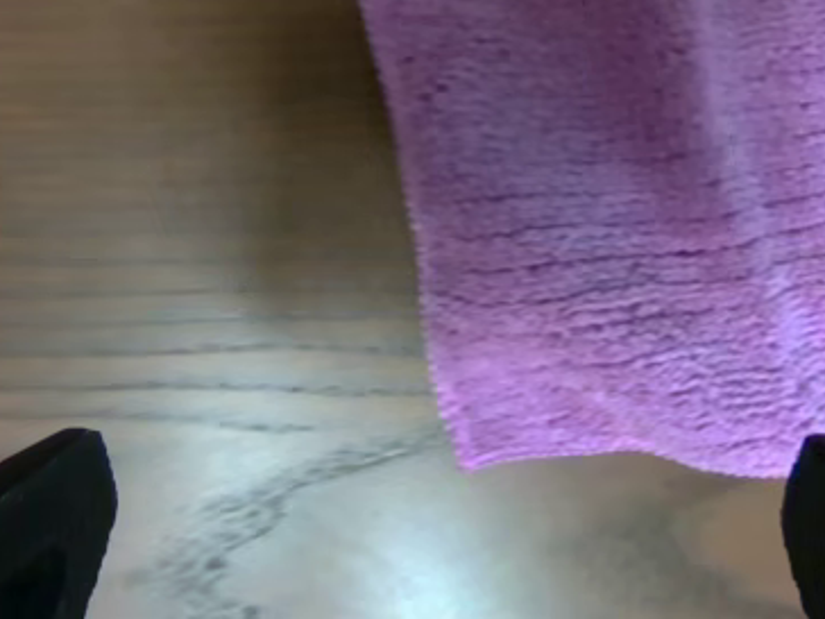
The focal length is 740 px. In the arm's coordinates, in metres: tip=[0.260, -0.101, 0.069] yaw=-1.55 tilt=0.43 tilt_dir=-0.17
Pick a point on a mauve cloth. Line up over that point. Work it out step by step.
Mauve cloth: pixel (767, 26)
Spot straight below the gripper: (409, 341)
Error right in the image ≈ 0.085 m
Error up in the image ≈ 0.076 m
Image right, in the arm's axes = (cos(yaw), sin(yaw)) = (cos(-1.55), sin(-1.55)) = (0.021, -1.000)
Image up, in the arm's axes = (-sin(yaw), cos(yaw)) = (1.000, 0.021)
Move = error right * image right + error up * image up = 0.085 * (0.021, -1.000) + 0.076 * (1.000, 0.021) = (0.078, -0.083) m
New position = tip + move = (0.260, -0.101) + (0.078, -0.083) = (0.338, -0.184) m
Length of the move = sqrt(0.078^2 + (-0.083)^2) = 0.114 m
Already lined up (within 0.02 m)? 0.114 >= 0.02, so no
